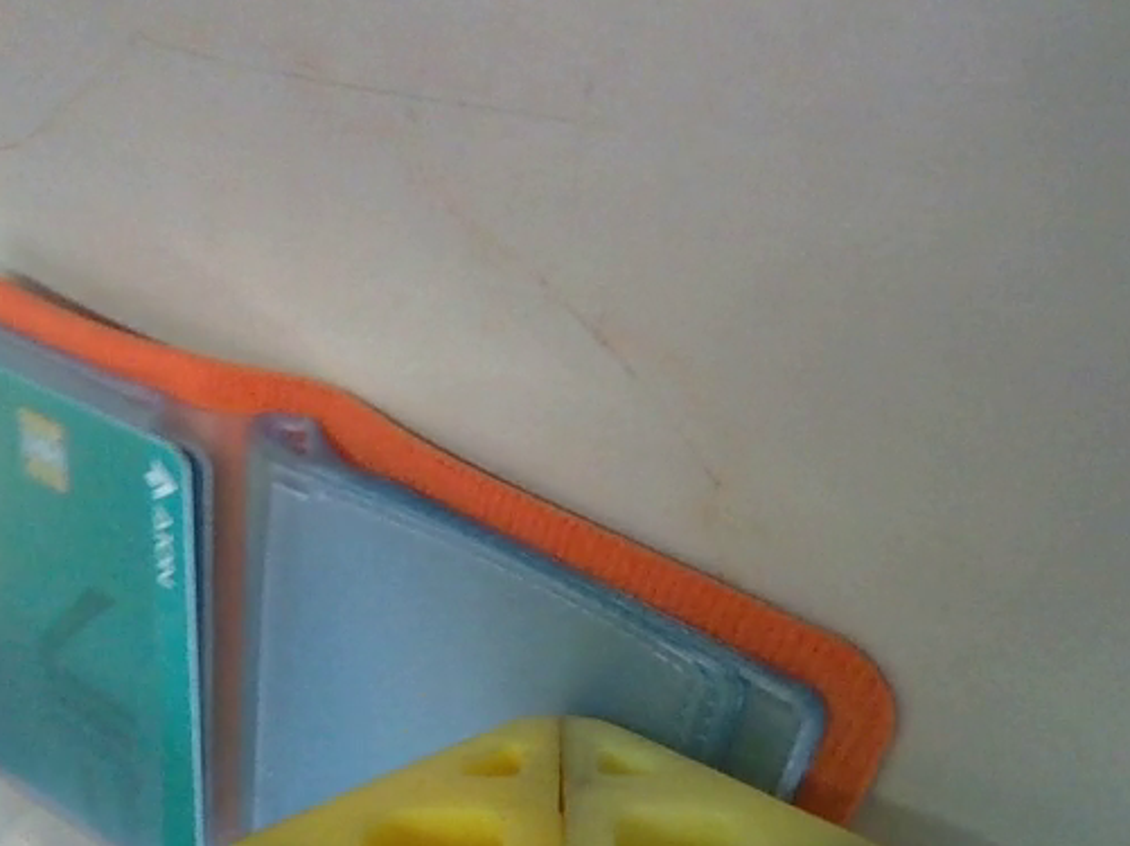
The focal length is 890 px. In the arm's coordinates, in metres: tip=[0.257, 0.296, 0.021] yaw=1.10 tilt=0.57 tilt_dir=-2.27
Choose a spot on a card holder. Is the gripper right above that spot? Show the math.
Card holder: pixel (404, 623)
Going straight down, the gripper lands at: (600, 719)
Error right in the picture ≈ -0.022 m
Error up in the picture ≈ 0.009 m
Picture right, in the arm's axes = (cos(yaw), sin(yaw)) = (cos(1.10), sin(1.10)) = (0.454, 0.891)
Picture up, in the arm's axes = (-sin(yaw), cos(yaw)) = (-0.891, 0.454)
Move = error right · picture right + error up · picture up = -0.022 · (0.454, 0.891) + 0.009 · (-0.891, 0.454) = (-0.018, -0.016) m
Goal = tip + move = (0.257, 0.296) + (-0.018, -0.016) = (0.239, 0.280) m
Distance to move = √((-0.018)² + (-0.016)²) = 0.024 m
Lined up (within 0.02 m)? 0.024 ≥ 0.02, so no
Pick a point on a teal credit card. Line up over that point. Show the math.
Teal credit card: pixel (59, 501)
Going straight down, the gripper lands at: (600, 719)
Error right in the picture ≈ -0.078 m
Error up in the picture ≈ 0.014 m
Picture right, in the arm's axes = (cos(yaw), sin(yaw)) = (cos(1.10), sin(1.10)) = (0.454, 0.891)
Picture up, in the arm's axes = (-sin(yaw), cos(yaw)) = (-0.891, 0.454)
Move = error right · picture right + error up · picture up = -0.078 · (0.454, 0.891) + 0.014 · (-0.891, 0.454) = (-0.048, -0.063) m
Goal = tip + move = (0.257, 0.296) + (-0.048, -0.063) = (0.209, 0.233) m
Distance to move = √((-0.048)² + (-0.063)²) = 0.079 m
Lined up before the move (within 0.02 m)? 0.079 ≥ 0.02, so no
